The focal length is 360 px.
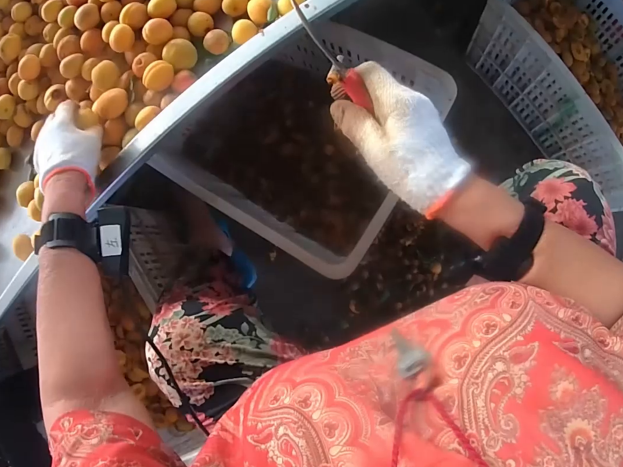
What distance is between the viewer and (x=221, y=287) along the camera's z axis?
0.489m

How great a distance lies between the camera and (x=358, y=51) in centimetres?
54.4

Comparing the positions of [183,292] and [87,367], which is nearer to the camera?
[87,367]

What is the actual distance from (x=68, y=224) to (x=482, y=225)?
360 mm

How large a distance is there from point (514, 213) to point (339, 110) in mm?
162

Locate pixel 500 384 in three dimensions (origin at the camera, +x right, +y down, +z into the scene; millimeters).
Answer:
(110, 86, 171)

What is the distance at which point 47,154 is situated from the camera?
0.301m

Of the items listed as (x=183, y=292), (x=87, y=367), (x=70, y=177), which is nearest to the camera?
(x=87, y=367)

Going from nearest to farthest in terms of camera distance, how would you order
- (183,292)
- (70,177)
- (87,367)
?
1. (87,367)
2. (70,177)
3. (183,292)

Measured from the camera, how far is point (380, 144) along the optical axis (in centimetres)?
25.7

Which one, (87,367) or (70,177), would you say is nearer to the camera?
(87,367)

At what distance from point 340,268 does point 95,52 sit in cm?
48.0

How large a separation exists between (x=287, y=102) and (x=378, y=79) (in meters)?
0.487

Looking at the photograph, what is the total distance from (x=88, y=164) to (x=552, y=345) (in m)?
0.432

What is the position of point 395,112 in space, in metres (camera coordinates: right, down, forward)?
(0.064, -0.090, 0.249)

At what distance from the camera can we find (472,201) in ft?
0.807

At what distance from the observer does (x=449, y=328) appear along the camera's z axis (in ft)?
0.750

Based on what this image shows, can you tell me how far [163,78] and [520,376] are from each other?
454 mm

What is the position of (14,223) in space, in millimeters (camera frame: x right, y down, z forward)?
(-525, -17, 468)

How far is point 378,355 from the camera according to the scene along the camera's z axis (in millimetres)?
258

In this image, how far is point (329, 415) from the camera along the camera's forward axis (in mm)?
209

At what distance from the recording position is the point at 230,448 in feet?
0.710
